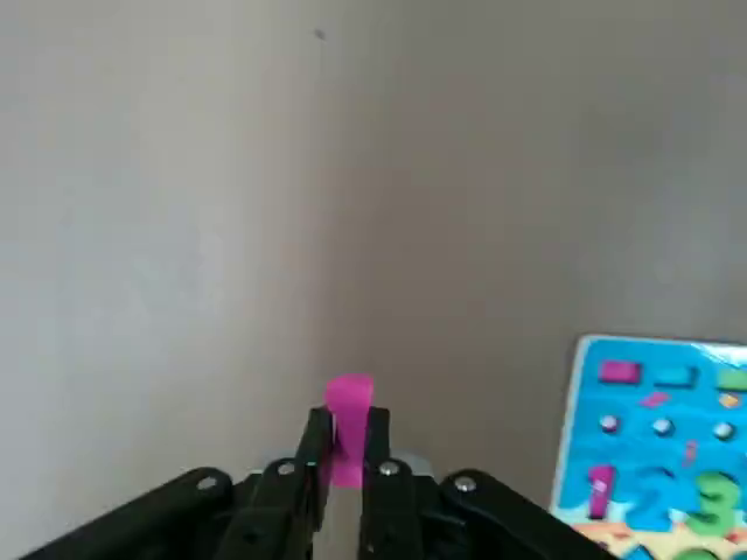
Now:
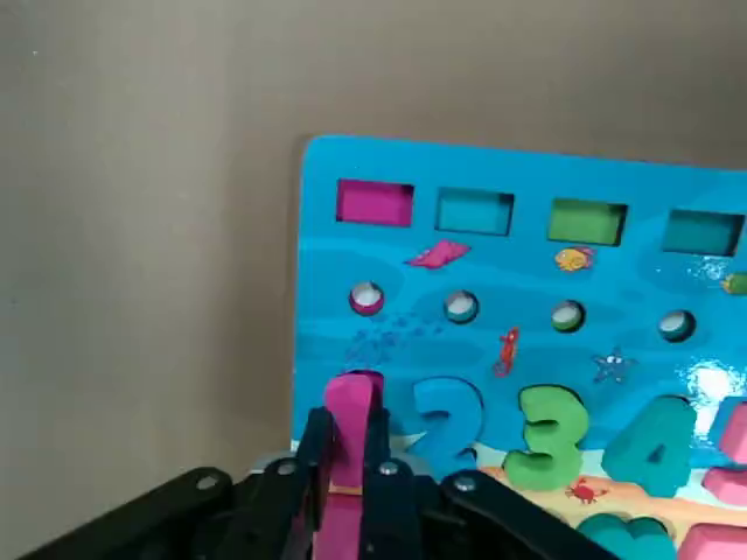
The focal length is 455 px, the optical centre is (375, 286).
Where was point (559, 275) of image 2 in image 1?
[721, 410]
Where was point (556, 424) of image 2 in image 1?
[720, 495]
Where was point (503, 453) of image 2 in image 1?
[687, 514]
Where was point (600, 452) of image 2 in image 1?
[742, 512]
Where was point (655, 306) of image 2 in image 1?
out of view
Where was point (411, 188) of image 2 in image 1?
[641, 364]
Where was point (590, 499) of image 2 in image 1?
[736, 542]
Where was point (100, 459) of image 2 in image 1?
hidden
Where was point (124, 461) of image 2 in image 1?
hidden
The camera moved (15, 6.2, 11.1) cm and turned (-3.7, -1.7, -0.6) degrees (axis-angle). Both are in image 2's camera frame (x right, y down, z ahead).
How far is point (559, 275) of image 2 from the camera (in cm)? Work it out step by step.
Match in image 1: (721, 410)
Lens distortion: small
With the camera's turn undone = (721, 410) rotated by (3.7, 1.7, 0.6) degrees = (736, 385)
Parallax in x = 736 - 559 = 177 px
Pixels from centre = 736 - 375 = 361 px
Depth = (focal length * move right - pixels from centre * move ahead) / parallax = (455 * 15 - 361 * 11.1) / 177 = (6825 - 4007.1) / 177 = 2817.9 / 177 = 15.9 cm
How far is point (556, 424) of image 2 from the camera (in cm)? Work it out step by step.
Match in image 1: (720, 495)
Lens distortion: small
With the camera's turn undone = (720, 495) rotated by (3.7, 1.7, 0.6) degrees = (730, 468)
Parallax in x = 730 - 556 = 174 px
Pixels from centre = 730 - 375 = 355 px
Depth = (focal length * move right - pixels from centre * move ahead) / parallax = (455 * 15 - 355 * 11.1) / 174 = (6825 - 3940.5) / 174 = 2884.5 / 174 = 16.6 cm
